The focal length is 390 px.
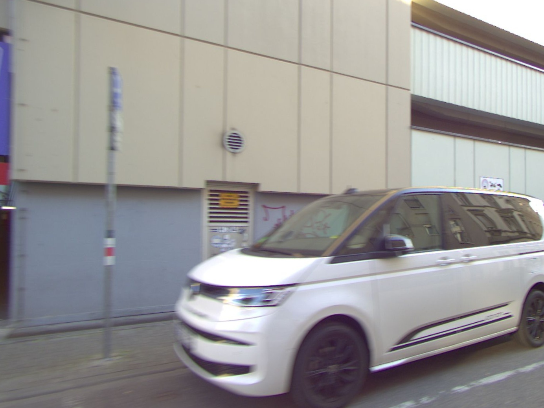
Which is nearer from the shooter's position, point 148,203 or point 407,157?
point 148,203

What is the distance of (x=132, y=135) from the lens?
6.29 meters

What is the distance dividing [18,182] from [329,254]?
4.85m

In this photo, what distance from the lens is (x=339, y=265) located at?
3.23 m

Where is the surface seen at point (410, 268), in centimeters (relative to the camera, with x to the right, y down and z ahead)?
(131, 58, 352)

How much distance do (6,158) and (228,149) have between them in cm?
309

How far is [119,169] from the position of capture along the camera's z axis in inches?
245

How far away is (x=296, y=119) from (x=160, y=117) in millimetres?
2506

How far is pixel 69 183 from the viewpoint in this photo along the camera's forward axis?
239 inches

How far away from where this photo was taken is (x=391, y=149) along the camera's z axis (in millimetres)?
8455

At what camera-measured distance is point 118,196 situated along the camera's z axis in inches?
249

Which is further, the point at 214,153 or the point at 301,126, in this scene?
the point at 301,126

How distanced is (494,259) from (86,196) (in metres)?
5.71

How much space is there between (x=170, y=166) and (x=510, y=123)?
35.9 feet

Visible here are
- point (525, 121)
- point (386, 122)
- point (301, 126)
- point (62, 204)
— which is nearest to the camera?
point (62, 204)

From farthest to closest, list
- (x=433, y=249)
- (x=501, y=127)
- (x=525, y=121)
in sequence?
(x=501, y=127)
(x=525, y=121)
(x=433, y=249)

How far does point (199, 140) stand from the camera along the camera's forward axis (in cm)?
670

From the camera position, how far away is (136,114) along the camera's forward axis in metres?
6.31

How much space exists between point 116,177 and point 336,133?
4.17m

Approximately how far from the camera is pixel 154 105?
21.1 ft

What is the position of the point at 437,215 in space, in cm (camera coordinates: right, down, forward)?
(172, 11, 386)

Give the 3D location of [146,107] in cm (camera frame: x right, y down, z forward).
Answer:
(-196, -145, 637)
